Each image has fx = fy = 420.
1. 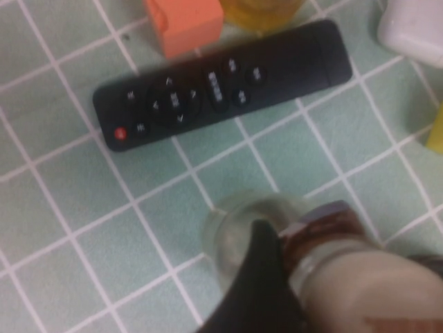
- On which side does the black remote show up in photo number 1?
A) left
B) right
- A
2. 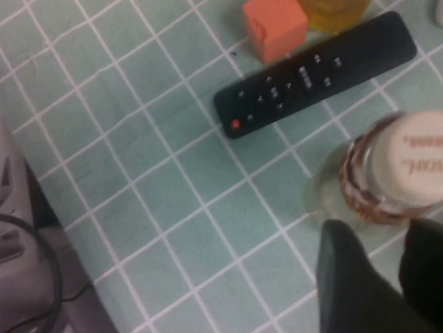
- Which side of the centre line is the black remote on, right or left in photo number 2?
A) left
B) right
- B
